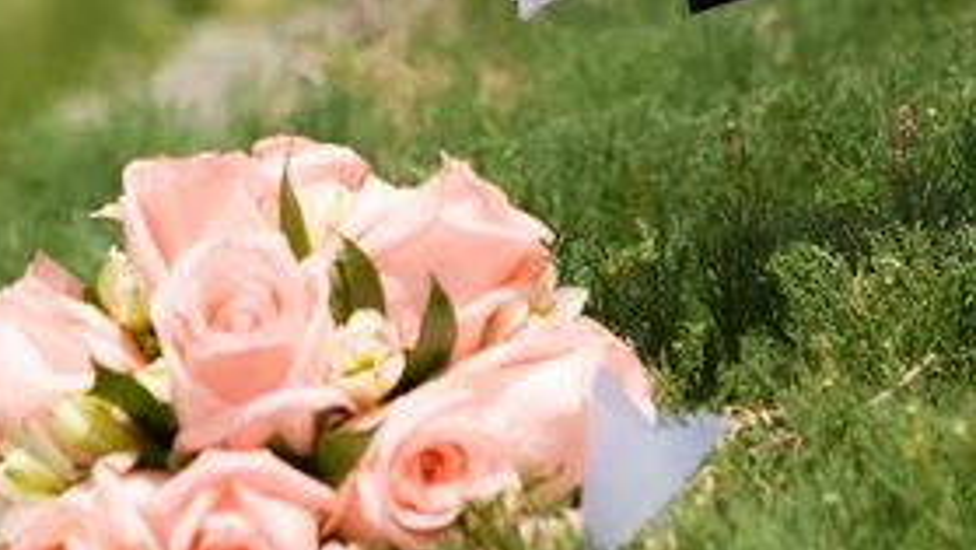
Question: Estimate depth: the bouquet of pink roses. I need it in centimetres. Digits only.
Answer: 108.6

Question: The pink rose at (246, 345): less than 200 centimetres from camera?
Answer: Yep.

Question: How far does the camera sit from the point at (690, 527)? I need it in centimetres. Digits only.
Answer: 106.8

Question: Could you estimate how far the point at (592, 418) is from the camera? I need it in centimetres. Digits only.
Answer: 107.1

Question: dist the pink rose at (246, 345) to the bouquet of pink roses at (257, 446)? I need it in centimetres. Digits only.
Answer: 3.2

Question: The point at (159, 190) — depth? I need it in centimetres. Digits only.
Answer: 114.2

